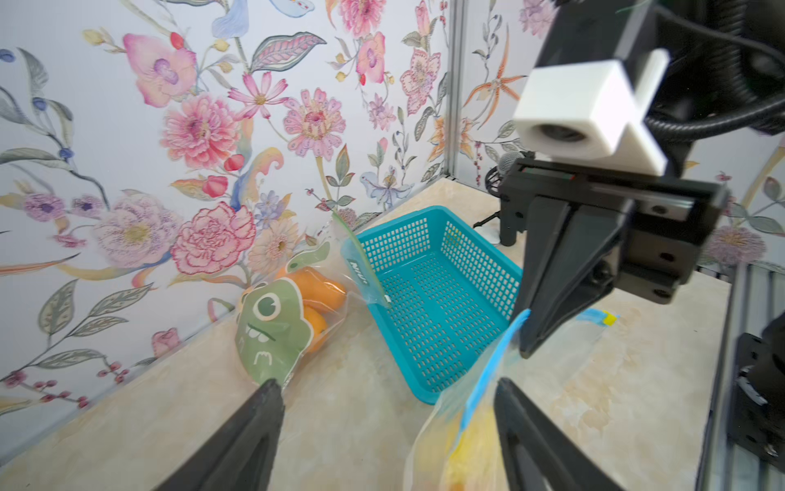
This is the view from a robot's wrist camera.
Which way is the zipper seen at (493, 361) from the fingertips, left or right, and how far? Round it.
Measured sideways from the fingers, the position of the zipper seen at (493, 361) is 5 cm right.

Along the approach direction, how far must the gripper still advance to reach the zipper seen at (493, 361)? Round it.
Projected onto the approach axis, the distance from the fingertips to the zipper seen at (493, 361) comes to 3 cm.

